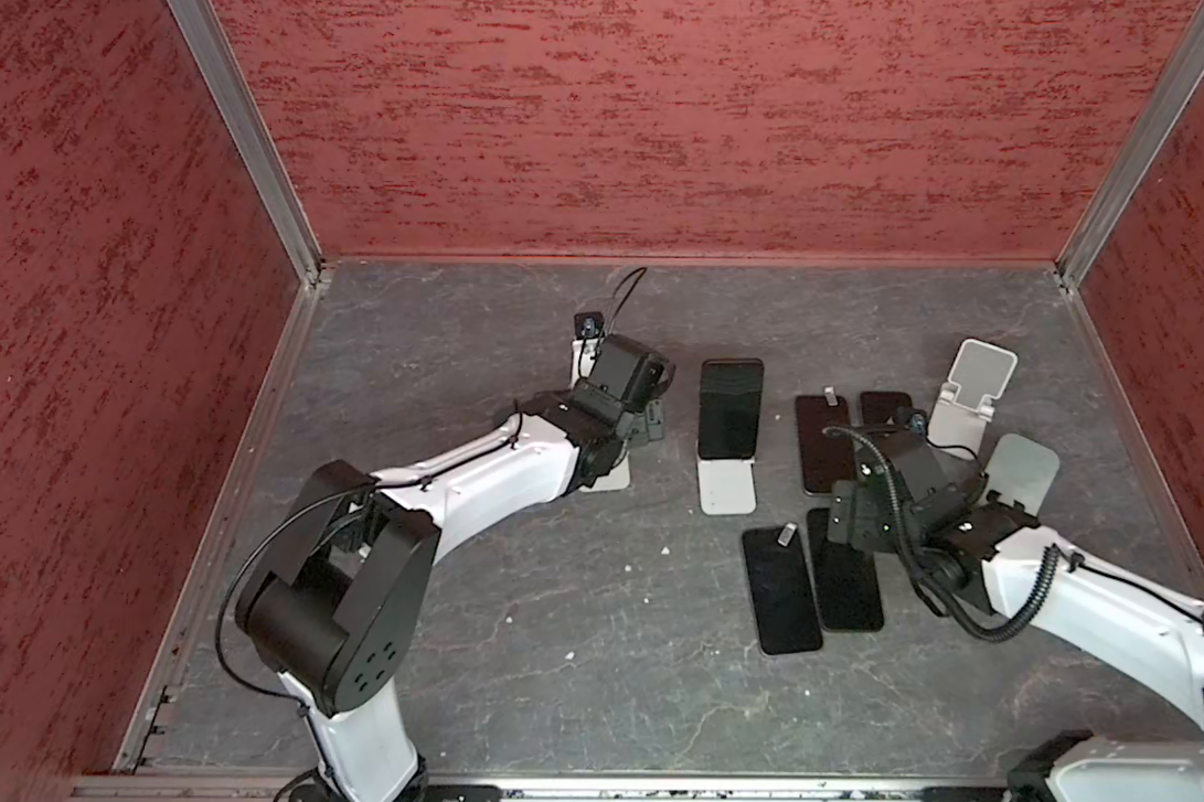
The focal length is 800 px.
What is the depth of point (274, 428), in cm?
106.7
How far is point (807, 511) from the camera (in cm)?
96.6
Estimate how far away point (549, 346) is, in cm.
113.3
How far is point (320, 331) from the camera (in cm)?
115.3
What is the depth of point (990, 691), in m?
0.840
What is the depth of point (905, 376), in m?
1.103
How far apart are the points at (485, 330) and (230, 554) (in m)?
0.425
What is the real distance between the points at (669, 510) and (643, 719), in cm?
24.2
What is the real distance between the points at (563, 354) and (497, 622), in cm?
38.0
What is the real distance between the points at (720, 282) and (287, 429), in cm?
63.6
